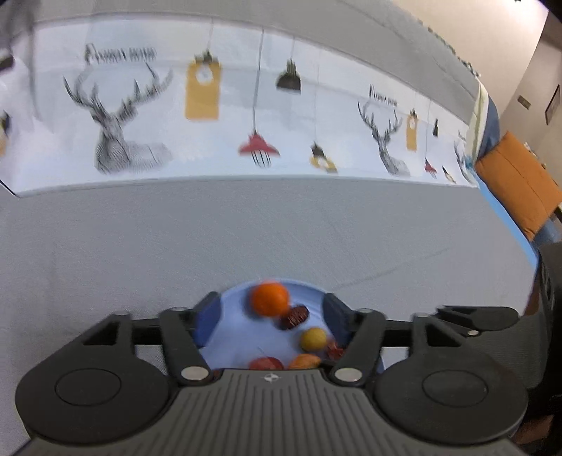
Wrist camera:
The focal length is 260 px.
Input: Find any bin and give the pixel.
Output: I'd need a view that shows the bin, and this one doesn't.
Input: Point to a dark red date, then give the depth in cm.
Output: x=294, y=316, 25.4cm
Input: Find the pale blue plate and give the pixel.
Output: x=225, y=337
